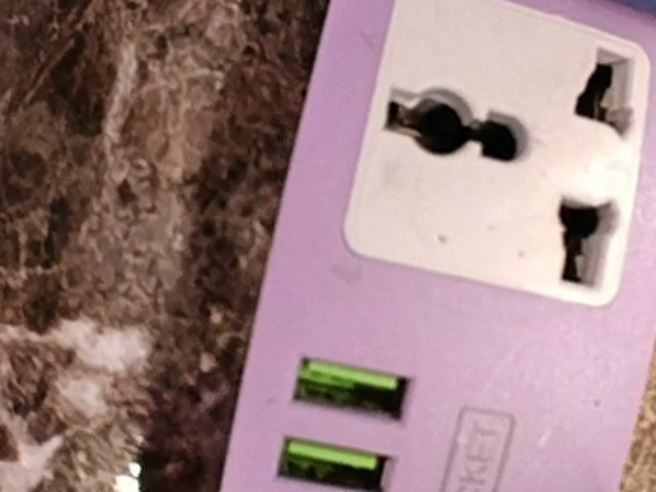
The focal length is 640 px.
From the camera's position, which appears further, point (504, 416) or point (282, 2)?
point (282, 2)

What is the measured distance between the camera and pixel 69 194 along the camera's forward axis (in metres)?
0.099

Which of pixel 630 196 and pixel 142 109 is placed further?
pixel 142 109

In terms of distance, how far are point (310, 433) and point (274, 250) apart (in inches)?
0.82

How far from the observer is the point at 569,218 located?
0.238 feet

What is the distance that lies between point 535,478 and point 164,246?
0.211 ft

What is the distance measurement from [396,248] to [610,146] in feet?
0.094

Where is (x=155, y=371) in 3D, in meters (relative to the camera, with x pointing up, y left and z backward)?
(-0.020, 0.028, -0.099)

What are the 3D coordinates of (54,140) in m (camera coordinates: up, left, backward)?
(0.017, 0.045, -0.099)

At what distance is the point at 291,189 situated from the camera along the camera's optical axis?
7.0 cm

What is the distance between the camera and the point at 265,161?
10.0 centimetres

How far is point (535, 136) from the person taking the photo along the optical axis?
0.070 metres

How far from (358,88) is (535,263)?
0.028 meters

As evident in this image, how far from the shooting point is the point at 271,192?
100mm

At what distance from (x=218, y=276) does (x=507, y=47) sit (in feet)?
0.183

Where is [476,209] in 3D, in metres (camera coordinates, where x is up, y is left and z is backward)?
(0.004, -0.016, -0.070)

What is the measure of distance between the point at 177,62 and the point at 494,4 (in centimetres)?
5.4

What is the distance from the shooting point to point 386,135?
0.070 metres

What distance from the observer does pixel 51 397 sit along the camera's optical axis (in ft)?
0.322

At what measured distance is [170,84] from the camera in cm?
10.0

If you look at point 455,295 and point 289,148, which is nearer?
point 455,295
